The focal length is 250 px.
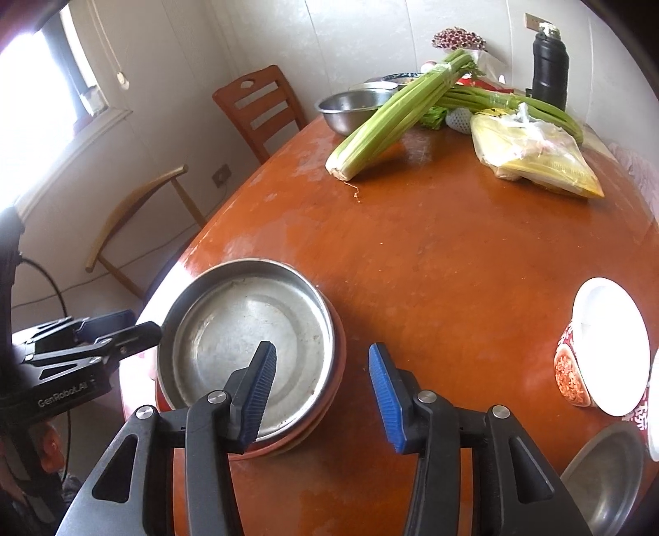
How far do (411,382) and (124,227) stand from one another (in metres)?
0.975

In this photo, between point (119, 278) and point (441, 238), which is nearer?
point (441, 238)

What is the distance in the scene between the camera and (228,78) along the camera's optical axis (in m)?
0.890

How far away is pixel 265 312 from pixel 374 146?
0.242m

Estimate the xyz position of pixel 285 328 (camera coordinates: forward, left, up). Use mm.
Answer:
(177, 28, -33)

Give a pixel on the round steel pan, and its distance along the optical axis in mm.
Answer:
[246,342], 177 mm

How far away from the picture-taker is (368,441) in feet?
0.485

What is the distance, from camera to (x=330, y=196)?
0.308m

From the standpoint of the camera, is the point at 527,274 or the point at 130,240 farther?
the point at 130,240

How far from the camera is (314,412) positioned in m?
0.131

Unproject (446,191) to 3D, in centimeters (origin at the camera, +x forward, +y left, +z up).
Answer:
(27.0, -14.7, 11.1)

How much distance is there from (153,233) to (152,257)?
0.302ft

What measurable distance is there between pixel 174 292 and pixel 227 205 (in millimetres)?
162

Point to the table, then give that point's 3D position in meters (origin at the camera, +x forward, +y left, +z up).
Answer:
(453, 268), at (0.209, -0.116, 0.012)

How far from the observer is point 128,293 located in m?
0.735

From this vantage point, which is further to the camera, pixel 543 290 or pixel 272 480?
pixel 543 290

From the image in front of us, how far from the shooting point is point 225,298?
0.196 metres

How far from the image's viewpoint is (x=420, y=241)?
23.6 cm

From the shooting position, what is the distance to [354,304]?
0.700ft

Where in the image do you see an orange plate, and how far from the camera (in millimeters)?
(288, 443), 132 millimeters
